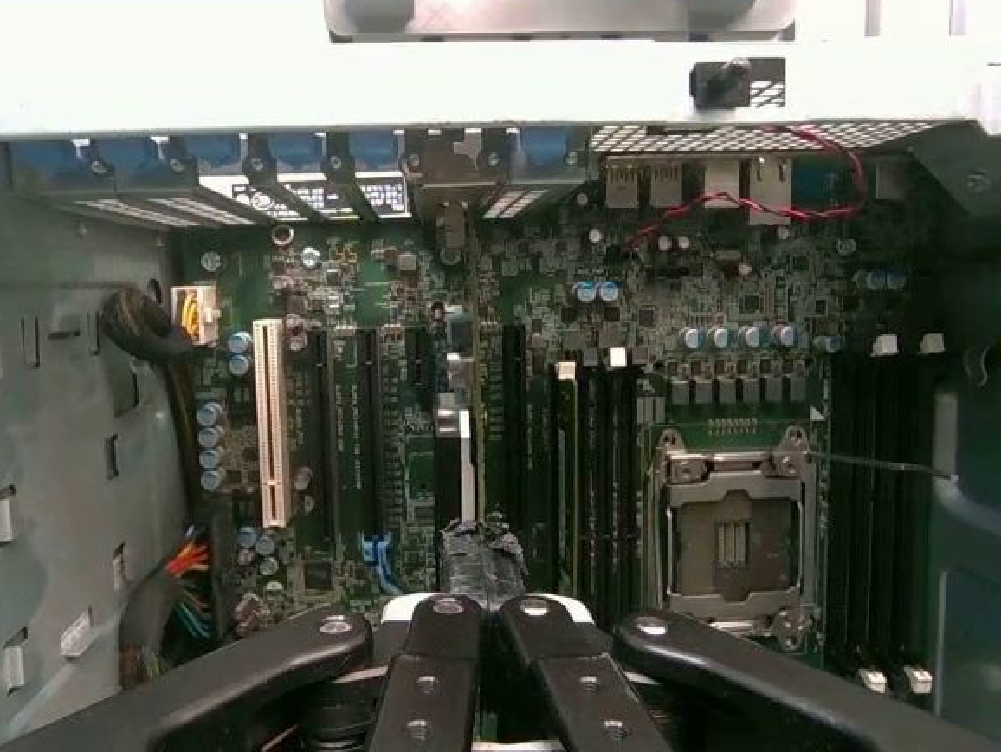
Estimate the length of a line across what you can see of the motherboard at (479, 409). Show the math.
Real size ≈ 27.6 cm
Edge pixels: (196, 397), (831, 426)
Size in the image = sqrt((831 - 196)^2 + (426 - 397)^2) = 636 px
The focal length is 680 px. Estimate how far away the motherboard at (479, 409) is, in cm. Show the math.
Depth = focal length * real size / size in the image = 680 * 27.6 / 636 = 29.5 cm
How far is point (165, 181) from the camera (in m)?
0.177
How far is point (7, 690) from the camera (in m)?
0.171
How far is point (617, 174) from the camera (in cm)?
27.1
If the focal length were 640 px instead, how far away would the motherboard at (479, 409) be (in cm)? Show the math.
Depth = focal length * real size / size in the image = 640 * 27.6 / 636 = 27.8 cm
